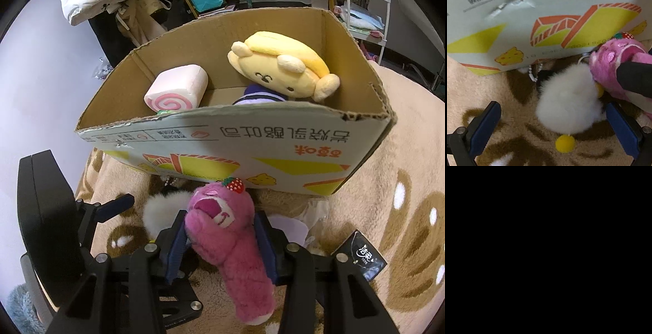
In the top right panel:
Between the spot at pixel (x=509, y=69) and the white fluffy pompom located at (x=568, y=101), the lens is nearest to the white fluffy pompom located at (x=568, y=101).
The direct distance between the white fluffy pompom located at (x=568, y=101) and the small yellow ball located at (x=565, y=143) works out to four centimetres.
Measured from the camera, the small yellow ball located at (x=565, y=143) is nine centimetres away.
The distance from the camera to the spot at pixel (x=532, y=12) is seven centimetres.
